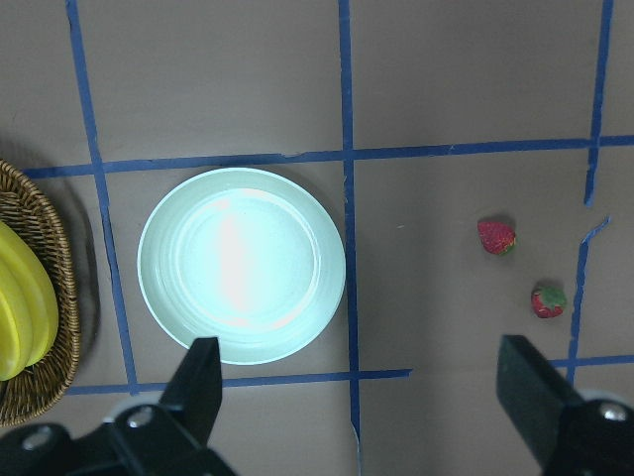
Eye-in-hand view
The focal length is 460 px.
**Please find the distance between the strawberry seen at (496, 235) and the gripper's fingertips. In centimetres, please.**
About 32.6 centimetres.

